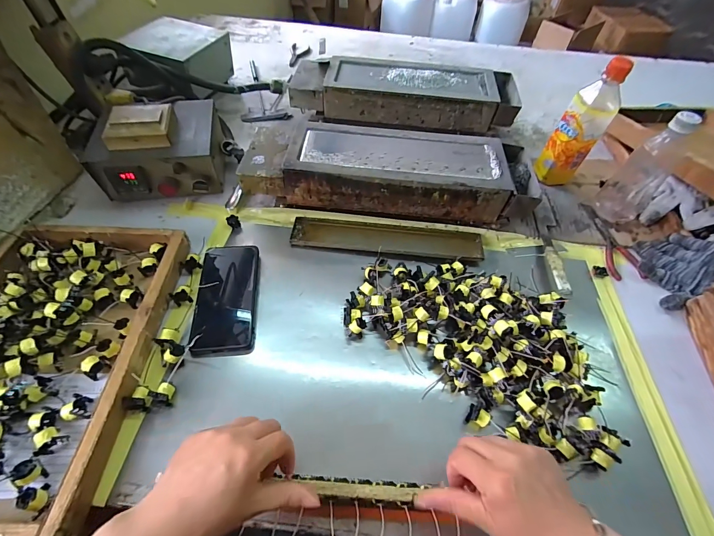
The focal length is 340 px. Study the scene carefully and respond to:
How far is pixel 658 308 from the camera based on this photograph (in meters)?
0.494

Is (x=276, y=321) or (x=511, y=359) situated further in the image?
(x=276, y=321)

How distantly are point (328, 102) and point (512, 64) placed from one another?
61.0 cm

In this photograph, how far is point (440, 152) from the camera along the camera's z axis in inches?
21.26

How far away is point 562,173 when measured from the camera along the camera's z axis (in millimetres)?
625

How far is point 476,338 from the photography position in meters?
0.412

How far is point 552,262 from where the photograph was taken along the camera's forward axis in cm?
51.5

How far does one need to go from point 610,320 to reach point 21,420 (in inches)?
28.63

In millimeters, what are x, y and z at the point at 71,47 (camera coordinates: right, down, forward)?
(-454, -349, 543)

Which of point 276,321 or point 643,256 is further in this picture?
point 643,256

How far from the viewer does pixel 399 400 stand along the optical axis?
0.403 meters

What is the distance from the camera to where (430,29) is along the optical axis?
7.767 feet

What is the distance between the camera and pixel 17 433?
1.155 ft

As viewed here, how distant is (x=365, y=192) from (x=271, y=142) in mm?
181

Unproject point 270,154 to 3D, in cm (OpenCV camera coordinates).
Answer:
(-13.8, -17.9, 54.1)

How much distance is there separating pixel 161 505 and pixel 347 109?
67.6cm

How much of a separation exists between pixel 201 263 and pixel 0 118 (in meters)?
0.336

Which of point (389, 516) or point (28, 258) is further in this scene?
point (28, 258)

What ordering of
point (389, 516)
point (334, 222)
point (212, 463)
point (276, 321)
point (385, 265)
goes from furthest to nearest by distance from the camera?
point (334, 222) → point (385, 265) → point (276, 321) → point (389, 516) → point (212, 463)

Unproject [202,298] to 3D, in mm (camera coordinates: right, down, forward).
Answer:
(-206, 41, 456)

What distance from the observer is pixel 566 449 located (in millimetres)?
360

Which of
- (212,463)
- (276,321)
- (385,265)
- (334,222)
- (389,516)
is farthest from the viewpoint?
(334,222)

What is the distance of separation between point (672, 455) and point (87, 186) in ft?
2.949
